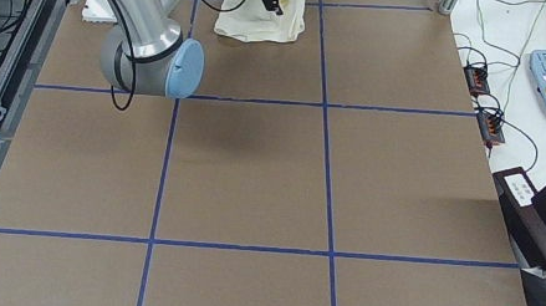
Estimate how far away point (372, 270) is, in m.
0.99
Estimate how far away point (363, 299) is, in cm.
95.3
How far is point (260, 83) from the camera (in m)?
1.28
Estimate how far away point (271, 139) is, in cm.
117.3
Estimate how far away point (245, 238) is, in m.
1.03
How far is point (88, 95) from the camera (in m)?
1.26
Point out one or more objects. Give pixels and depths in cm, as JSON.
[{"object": "small orange circuit board", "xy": [476, 77], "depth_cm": 137.9}]
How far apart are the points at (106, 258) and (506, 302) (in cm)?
84.8
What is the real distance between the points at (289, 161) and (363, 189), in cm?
19.0
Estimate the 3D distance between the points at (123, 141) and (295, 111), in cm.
45.3
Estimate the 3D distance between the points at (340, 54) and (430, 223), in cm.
54.0
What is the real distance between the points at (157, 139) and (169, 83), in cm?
35.9
